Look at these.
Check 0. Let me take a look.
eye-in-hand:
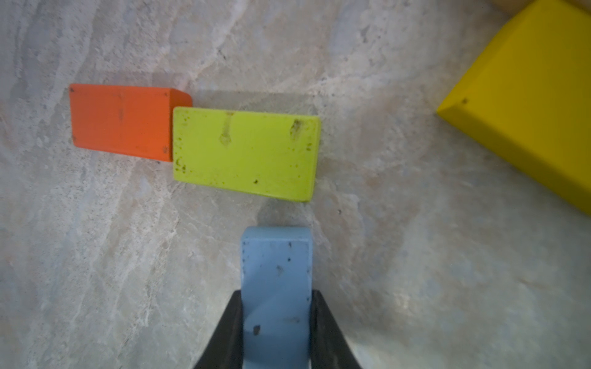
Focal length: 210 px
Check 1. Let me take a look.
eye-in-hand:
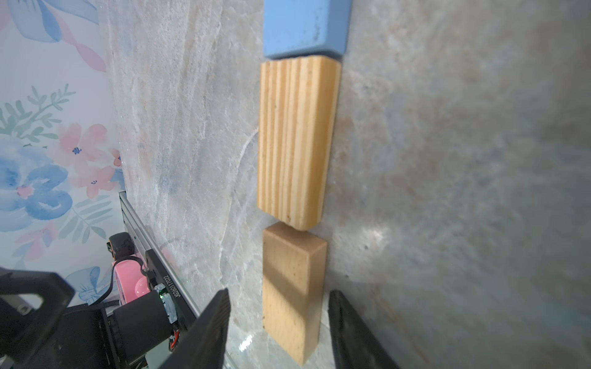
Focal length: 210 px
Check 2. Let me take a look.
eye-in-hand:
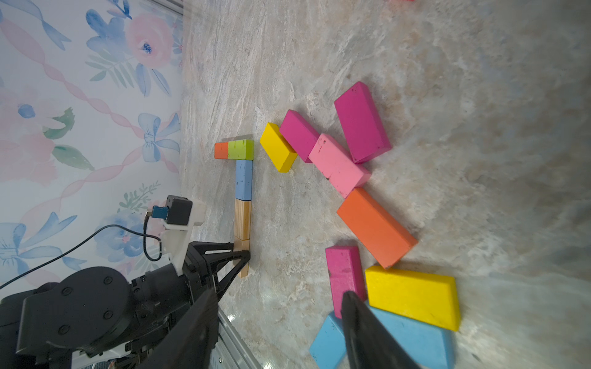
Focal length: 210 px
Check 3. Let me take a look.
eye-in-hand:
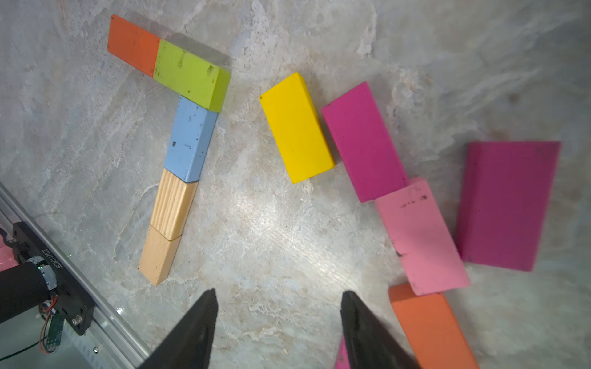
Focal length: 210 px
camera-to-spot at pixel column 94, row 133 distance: 0.234 metres
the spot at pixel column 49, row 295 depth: 0.305 metres
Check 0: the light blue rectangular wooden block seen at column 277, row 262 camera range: 0.081 metres
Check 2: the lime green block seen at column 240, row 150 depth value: 0.338 metres
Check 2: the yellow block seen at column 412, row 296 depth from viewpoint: 0.148 metres
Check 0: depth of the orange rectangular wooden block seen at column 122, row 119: 0.097 metres
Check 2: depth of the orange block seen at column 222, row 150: 0.390 metres
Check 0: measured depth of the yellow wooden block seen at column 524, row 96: 0.061 metres
